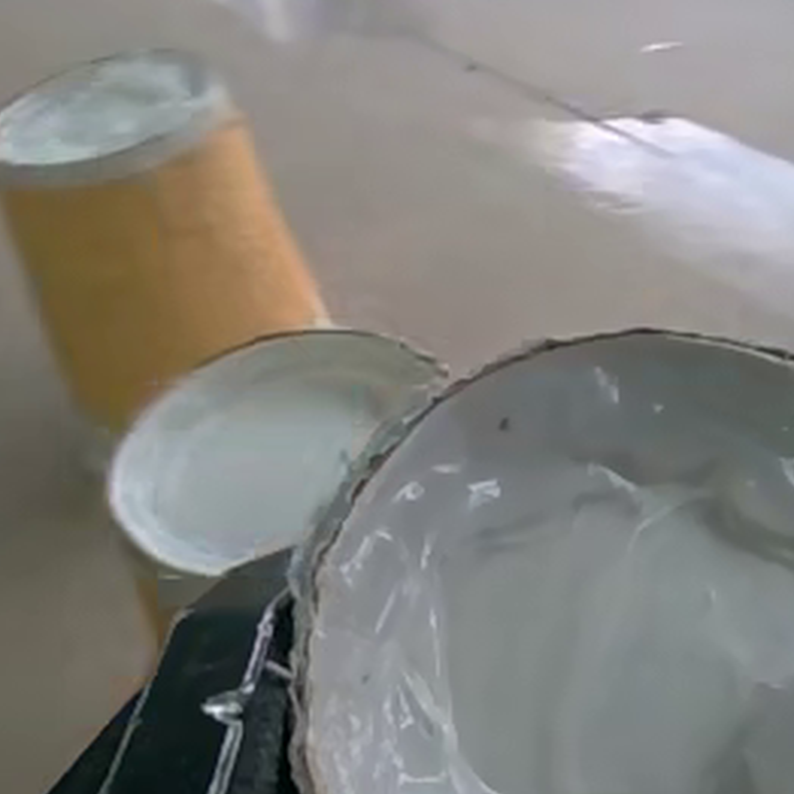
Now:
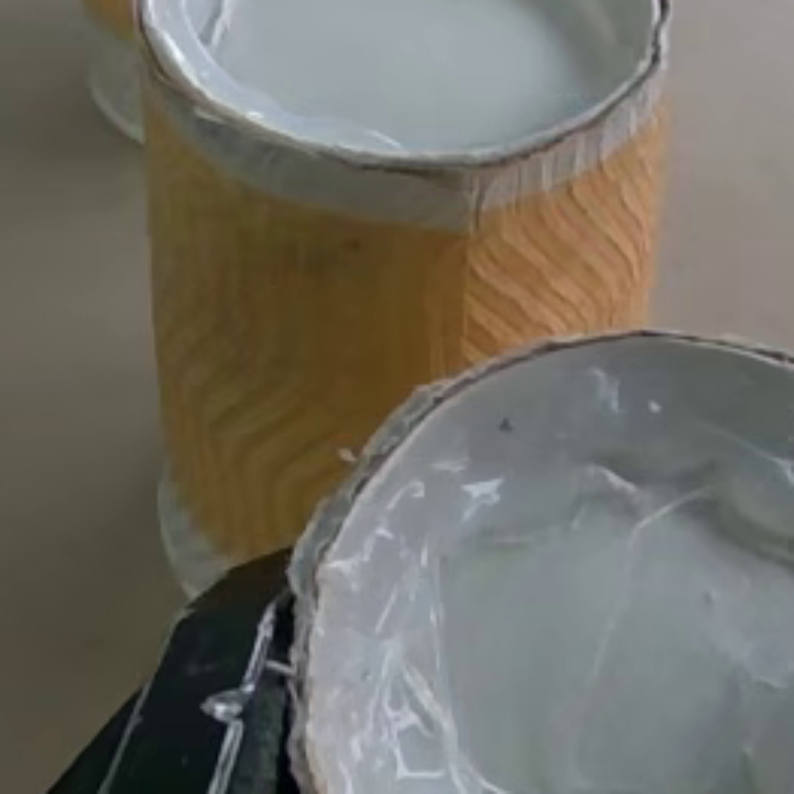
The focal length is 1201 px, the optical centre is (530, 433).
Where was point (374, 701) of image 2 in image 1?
moved
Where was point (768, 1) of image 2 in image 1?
[601, 250]
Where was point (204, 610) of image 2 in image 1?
on the gripper
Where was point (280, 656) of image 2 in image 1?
on the gripper
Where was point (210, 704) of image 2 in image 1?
on the gripper
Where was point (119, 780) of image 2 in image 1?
on the gripper
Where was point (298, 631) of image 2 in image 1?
on the gripper
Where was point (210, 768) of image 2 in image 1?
on the gripper
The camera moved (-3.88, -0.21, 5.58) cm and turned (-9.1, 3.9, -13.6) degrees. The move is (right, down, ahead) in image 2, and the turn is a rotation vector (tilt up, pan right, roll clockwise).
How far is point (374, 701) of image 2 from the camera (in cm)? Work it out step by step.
Match in image 1: it moved, so can't triangulate
Estimated depth ≈ 7.7 cm
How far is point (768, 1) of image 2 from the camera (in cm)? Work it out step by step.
Match in image 1: (601, 250)
Lens distortion: small
Without the rotation = (601, 250) rotated by (9.1, -3.9, 13.6) degrees = (586, 64)
Disparity in x = 586 - 768 = -182 px
Pixels from centre = 586 - 530 = 56 px
Depth = (focal length × move right - pixels from centre × move ahead) / disparity = (1201 × (-3.88) - 56 × 5.58) / (-182) = (-4659.88 - 312.48) / (-182) = -4972.36 / (-182) = 27.3 cm
